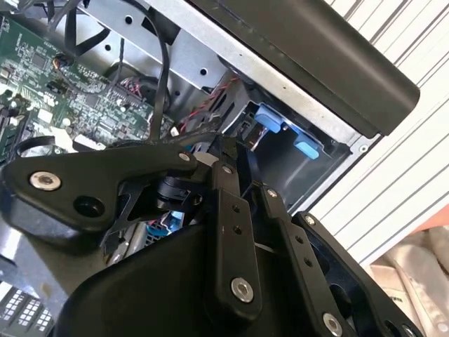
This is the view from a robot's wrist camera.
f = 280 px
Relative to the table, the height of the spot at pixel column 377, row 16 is 0 centimeters.
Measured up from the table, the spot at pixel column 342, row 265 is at 24 centimeters.
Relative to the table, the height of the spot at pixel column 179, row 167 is 22 centimeters.
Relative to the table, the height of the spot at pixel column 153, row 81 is 2 centimeters.
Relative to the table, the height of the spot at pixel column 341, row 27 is 16 centimeters.
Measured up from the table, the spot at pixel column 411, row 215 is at 0 centimeters.
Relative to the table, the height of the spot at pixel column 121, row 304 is 27 centimeters.
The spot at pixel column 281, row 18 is 17 centimeters above the table.
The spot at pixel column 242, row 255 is 26 centimeters above the table.
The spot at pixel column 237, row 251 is 26 centimeters above the table.
